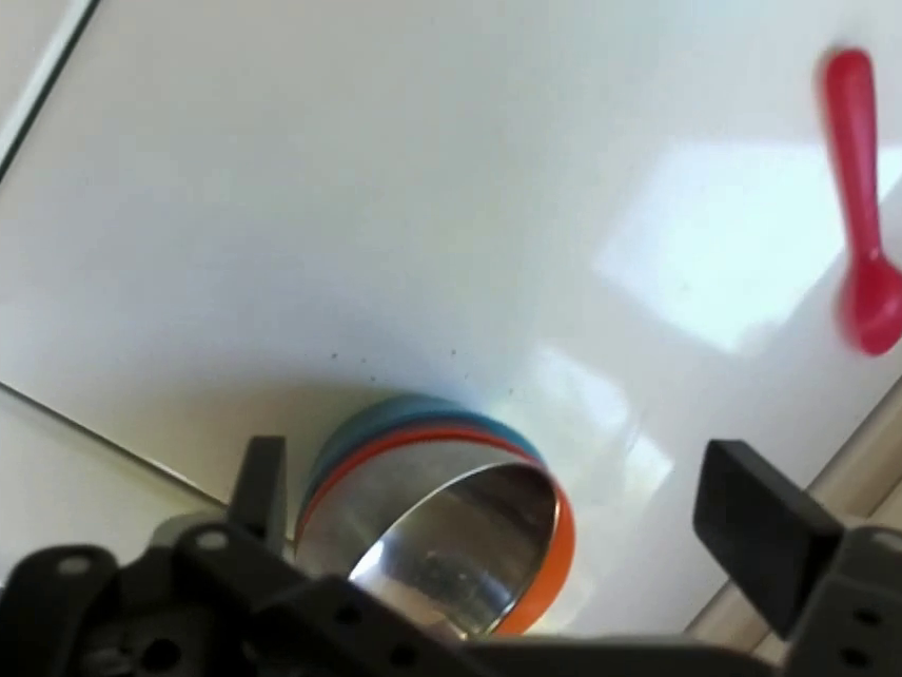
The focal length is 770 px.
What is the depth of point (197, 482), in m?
0.367
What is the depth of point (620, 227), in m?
0.355
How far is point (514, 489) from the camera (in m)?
0.340
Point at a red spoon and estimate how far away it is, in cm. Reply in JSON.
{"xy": [859, 199], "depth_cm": 36.9}
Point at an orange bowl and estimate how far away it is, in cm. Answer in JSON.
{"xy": [550, 575], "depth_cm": 36.0}
